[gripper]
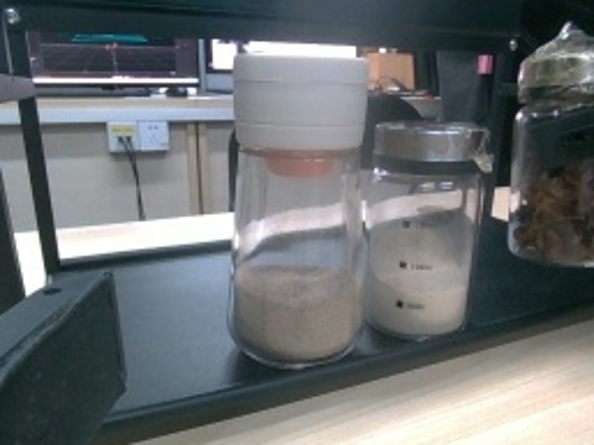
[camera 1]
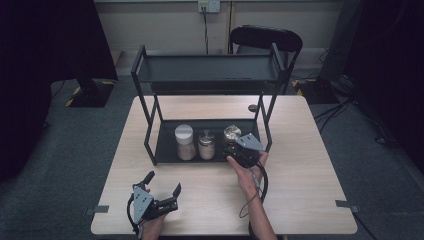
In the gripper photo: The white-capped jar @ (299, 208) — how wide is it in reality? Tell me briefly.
About 2.7 inches, judging by the image.
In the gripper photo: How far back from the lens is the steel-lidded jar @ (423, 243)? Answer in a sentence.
That's 11.7 inches.
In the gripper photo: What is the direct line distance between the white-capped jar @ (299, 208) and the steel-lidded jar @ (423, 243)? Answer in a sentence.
I get 3.4 inches.
